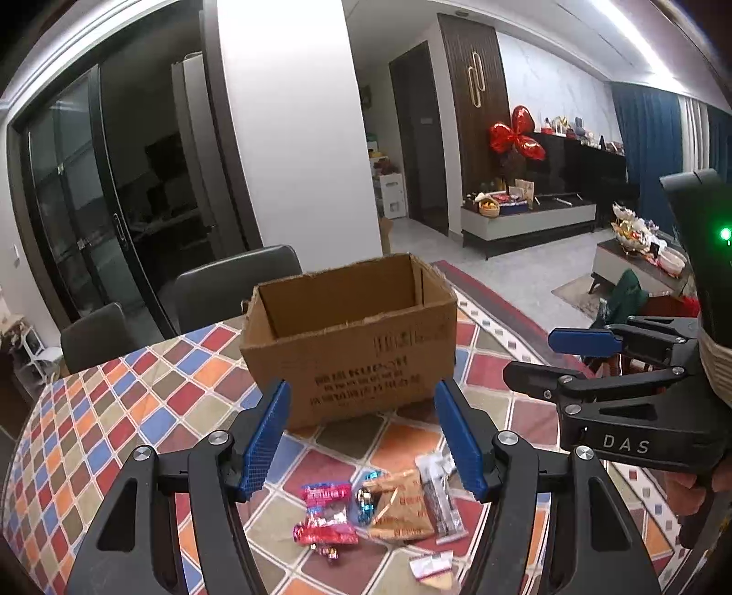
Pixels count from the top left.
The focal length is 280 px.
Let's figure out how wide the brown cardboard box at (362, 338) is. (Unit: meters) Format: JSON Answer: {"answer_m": 0.220}
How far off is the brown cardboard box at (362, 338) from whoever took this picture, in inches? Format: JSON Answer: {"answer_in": 10.7}
